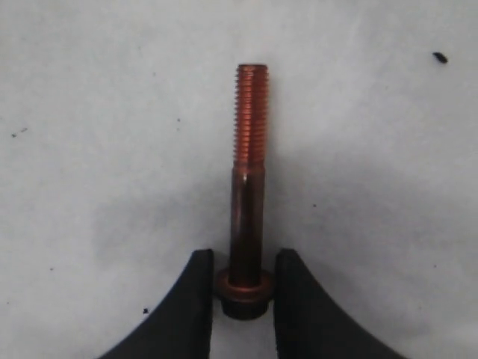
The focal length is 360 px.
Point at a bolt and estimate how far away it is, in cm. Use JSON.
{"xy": [247, 173], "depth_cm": 9.9}
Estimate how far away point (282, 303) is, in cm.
9.4
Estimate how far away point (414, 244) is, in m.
0.12
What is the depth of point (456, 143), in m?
0.11
